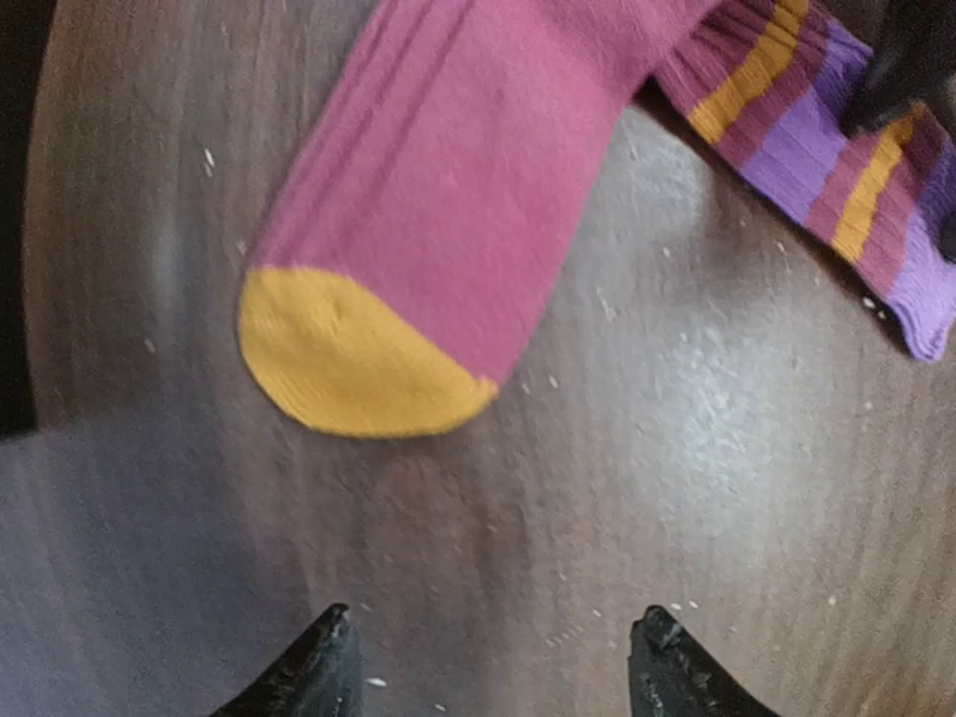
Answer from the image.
Using top-left origin pixel coordinates, which of the striped sock at (765, 75) or the ribbed sock at (410, 253) has the maximum vertical coordinate? the ribbed sock
If the camera were level and pointing due south, would the striped sock at (765, 75) be toward the east or west? west
To make the striped sock at (765, 75)'s bounding box enclose the ribbed sock at (410, 253) as well, do you extend it on the left or right side? left
In top-left-origin pixel coordinates, would checking whether the y of the striped sock at (765, 75) is below the y of the ribbed sock at (410, 253) numerically return true? yes
